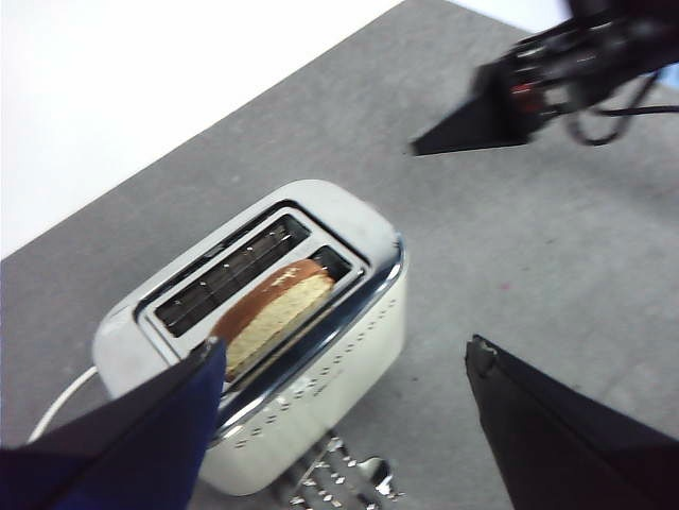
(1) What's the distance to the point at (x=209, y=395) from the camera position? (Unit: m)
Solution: 0.12 m
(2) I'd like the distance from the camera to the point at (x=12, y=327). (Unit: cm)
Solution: 62 cm
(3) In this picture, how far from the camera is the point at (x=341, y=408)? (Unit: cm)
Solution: 46 cm
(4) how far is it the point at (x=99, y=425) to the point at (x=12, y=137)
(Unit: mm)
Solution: 659 mm
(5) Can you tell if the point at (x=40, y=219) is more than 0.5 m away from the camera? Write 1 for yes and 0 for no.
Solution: 1
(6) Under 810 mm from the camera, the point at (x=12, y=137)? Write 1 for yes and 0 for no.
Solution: 1
